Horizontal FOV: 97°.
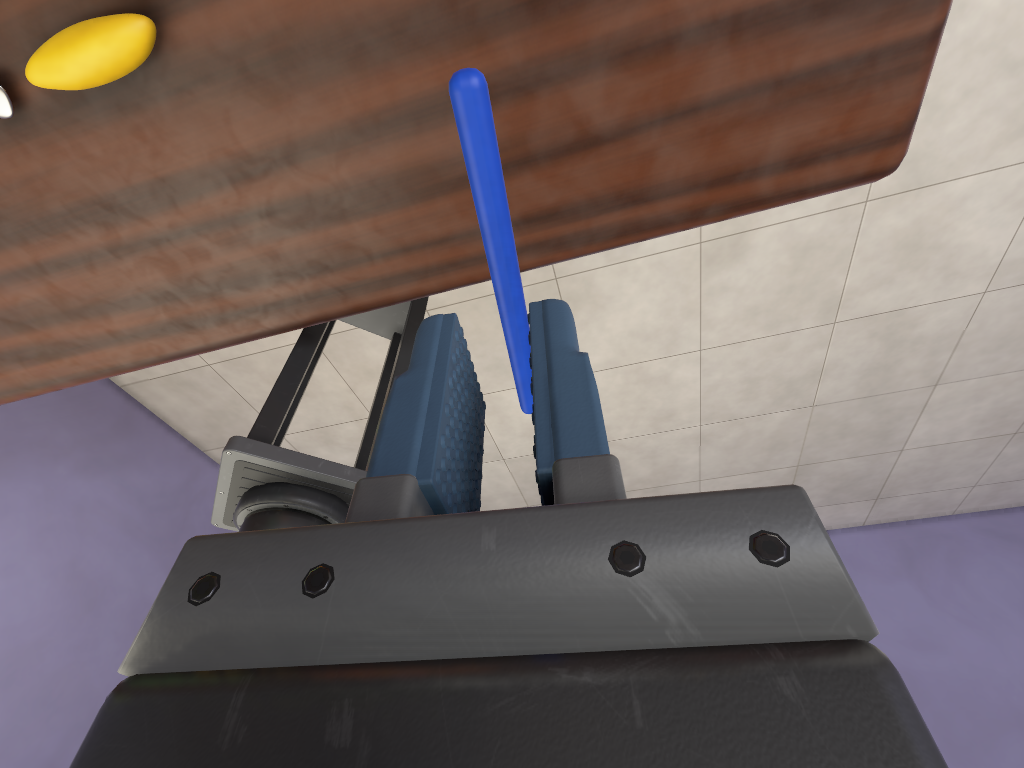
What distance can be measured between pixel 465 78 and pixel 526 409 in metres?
0.123

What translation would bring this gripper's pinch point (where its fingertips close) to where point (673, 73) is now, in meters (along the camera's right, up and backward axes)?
(0.130, 0.239, -0.231)

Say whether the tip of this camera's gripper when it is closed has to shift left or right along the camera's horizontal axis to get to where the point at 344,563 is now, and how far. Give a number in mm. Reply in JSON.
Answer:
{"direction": "left", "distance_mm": 22}

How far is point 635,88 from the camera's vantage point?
369 millimetres

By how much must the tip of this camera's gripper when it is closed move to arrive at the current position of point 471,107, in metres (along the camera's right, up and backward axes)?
(-0.008, 0.063, 0.015)

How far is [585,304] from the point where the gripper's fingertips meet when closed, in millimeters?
1351

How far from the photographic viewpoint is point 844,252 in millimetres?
1312

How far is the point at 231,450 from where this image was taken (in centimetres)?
47.4

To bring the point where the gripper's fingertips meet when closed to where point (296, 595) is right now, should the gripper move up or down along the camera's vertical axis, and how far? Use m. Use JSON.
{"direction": "down", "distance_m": 0.037}

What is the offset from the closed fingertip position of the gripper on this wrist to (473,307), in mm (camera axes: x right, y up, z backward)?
(-120, 236, -1316)

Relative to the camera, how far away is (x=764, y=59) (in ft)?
1.165

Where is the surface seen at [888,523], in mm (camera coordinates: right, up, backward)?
(2004, -743, -2429)

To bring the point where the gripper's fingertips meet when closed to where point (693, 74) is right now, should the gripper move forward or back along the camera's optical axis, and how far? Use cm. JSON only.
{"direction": "forward", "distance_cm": 23.1}

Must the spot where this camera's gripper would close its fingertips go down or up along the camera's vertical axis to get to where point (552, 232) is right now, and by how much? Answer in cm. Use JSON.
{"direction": "up", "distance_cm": 14.5}

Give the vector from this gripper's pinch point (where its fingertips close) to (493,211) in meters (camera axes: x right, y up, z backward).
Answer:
(-0.003, 0.044, -0.004)

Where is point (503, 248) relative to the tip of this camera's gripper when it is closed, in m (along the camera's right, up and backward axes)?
(-0.001, 0.036, -0.013)

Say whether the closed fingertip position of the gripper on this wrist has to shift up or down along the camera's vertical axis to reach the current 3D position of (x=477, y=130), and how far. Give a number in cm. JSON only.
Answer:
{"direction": "up", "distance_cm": 6.0}

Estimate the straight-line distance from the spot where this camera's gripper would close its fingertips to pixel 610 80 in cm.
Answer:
34.2
